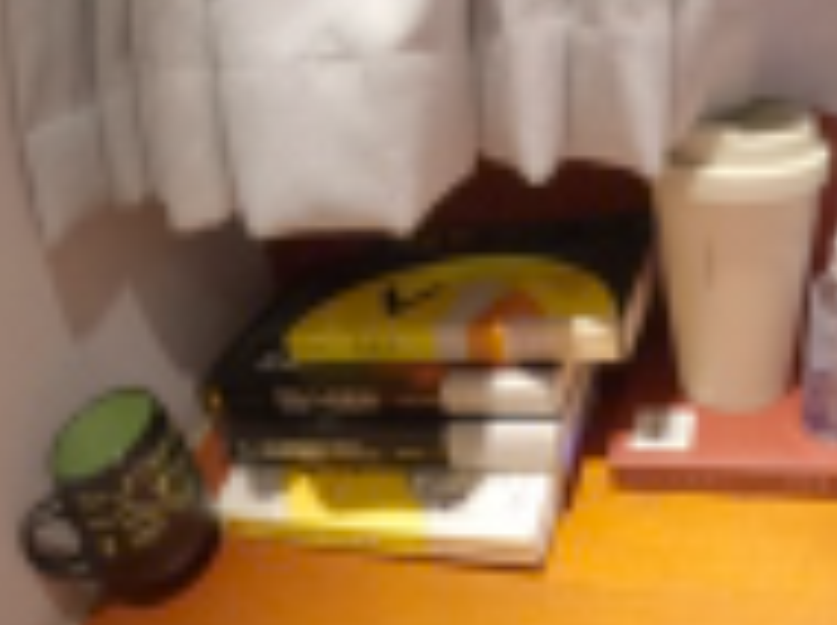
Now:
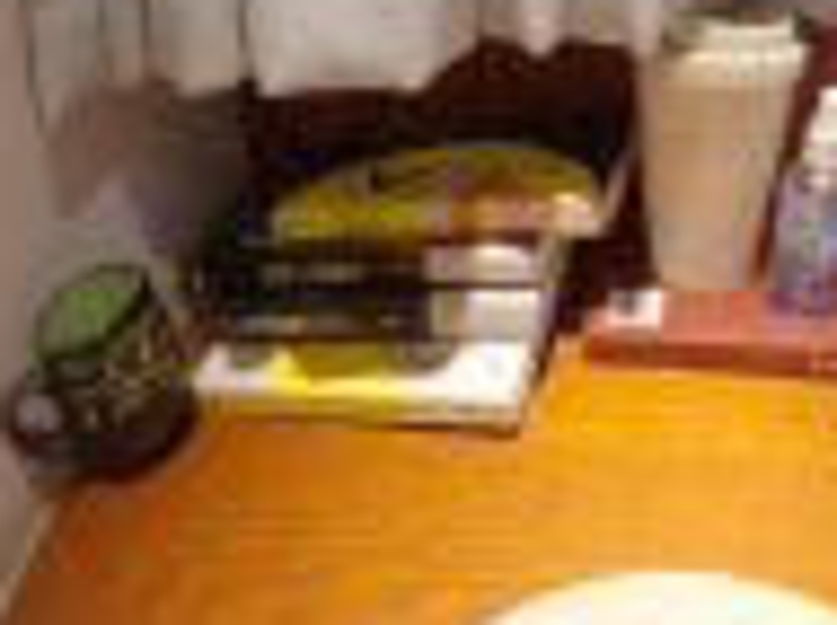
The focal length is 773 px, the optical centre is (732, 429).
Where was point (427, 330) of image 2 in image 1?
[445, 461]
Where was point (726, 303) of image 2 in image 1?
[759, 424]
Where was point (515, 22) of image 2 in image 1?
[511, 146]
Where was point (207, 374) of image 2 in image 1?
[226, 499]
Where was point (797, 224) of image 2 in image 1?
[828, 343]
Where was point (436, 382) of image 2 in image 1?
[456, 517]
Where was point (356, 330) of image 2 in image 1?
[375, 458]
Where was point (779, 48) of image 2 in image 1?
[799, 154]
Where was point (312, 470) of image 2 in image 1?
[335, 606]
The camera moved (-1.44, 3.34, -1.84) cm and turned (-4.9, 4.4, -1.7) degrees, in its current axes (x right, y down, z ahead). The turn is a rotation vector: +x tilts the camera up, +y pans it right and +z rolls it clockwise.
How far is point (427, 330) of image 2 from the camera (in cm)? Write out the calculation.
Match in image 1: (445, 461)
Lens distortion: too large to triangulate
Estimated depth ≈ 39.4 cm
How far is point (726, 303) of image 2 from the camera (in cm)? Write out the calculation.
Match in image 1: (759, 424)
Lens distortion: small
Without the rotation = (759, 424) rotated by (4.9, -4.4, 1.7) degrees = (701, 358)
Parallax in y = 358 - 303 = 55 px
Pixels from centre = 358 - 429 = -71 px
Depth = (focal length * move down - pixels from centre * move ahead) / parallax = (773 * 3.34 - (-71) * (-1.84)) / 55 = (2581.82 - 130.64) / 55 = 2451.18 / 55 = 44.6 cm
